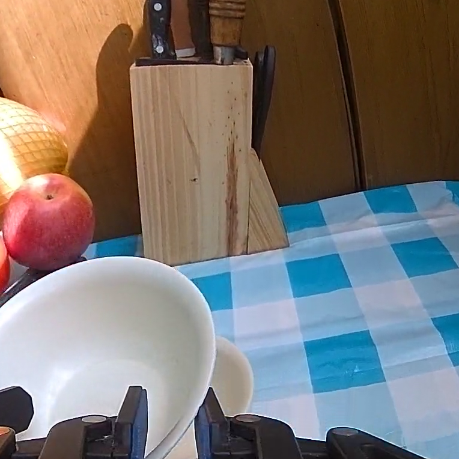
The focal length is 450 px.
Planning a pinch grasp on the wooden knife block at (207,199): how wide is it? Measure in mm. No need to be exact. Reply in plain English.
I'd put it at 114 mm.
Give me the depth of the wooden knife block at (207,199). Measure in mm. No need to be exact. Reply in plain English.
The wooden knife block at (207,199) sits about 429 mm away.
